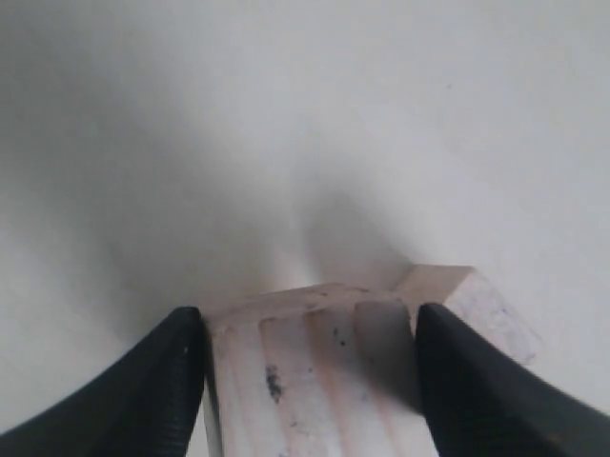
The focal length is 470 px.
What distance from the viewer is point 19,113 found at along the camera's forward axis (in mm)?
160

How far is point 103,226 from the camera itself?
0.541 ft

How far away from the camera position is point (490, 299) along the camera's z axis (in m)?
0.154

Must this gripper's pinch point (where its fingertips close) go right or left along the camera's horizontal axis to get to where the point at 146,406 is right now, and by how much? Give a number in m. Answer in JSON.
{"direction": "left", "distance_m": 0.029}

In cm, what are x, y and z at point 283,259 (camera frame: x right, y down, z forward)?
(-0.8, 1.9, 18.1)

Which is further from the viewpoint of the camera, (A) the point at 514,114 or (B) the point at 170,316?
(A) the point at 514,114

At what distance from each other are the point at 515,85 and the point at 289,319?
17.0 cm

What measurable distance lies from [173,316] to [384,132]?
4.81 inches

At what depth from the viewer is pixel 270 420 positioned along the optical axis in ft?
0.335

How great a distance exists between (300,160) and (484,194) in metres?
0.085

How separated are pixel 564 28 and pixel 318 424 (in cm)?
21.7

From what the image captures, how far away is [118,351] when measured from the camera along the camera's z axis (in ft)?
0.538

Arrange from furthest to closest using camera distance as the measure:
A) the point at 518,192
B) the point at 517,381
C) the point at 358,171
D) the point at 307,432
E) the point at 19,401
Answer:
the point at 518,192, the point at 358,171, the point at 19,401, the point at 307,432, the point at 517,381

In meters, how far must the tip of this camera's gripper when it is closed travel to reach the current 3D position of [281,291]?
0.048

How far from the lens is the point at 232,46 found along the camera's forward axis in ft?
0.593

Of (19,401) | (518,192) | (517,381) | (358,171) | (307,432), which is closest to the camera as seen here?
(517,381)

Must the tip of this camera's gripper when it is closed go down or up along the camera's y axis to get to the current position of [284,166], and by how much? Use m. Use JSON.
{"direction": "up", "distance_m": 0.051}

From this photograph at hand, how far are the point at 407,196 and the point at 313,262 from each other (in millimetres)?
49

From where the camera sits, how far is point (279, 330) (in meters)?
0.104

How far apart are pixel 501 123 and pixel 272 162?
10.7cm

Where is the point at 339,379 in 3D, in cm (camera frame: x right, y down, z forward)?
(0.8, 3.9, 10.7)

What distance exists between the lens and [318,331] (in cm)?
10.6

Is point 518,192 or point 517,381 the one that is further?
point 518,192

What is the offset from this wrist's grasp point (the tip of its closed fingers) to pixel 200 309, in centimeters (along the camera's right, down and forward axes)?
(-3.9, 0.3, 5.1)

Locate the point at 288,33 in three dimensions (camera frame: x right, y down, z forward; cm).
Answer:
(-0.6, -7.0, 18.7)

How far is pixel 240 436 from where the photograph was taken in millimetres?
100

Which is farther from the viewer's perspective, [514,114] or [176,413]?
[514,114]
